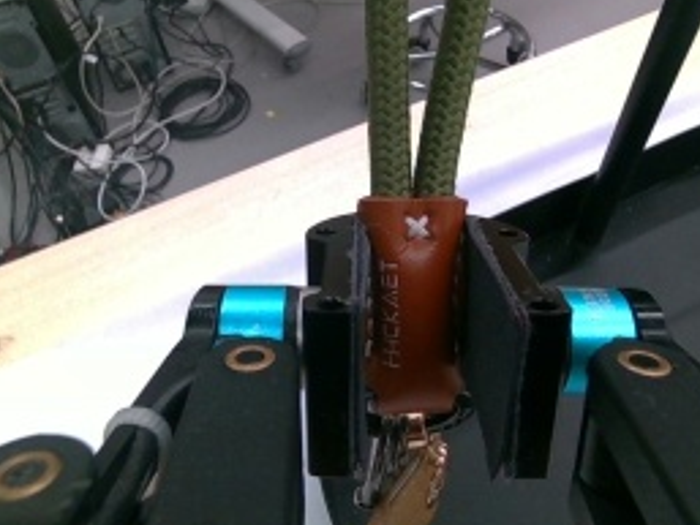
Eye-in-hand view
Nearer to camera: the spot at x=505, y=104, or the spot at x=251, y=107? spot at x=505, y=104
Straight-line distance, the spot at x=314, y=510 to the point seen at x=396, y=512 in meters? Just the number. 0.105
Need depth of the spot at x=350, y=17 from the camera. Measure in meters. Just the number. 1.660
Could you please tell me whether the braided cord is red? No, it's green.
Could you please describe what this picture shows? A black gripper with bright blue parts is around a brown leather piece attached to green braided cord, with metal hardware hanging below it and tangled cables on the floor in the background.
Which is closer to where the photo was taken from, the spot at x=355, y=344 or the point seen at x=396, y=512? spot at x=355, y=344
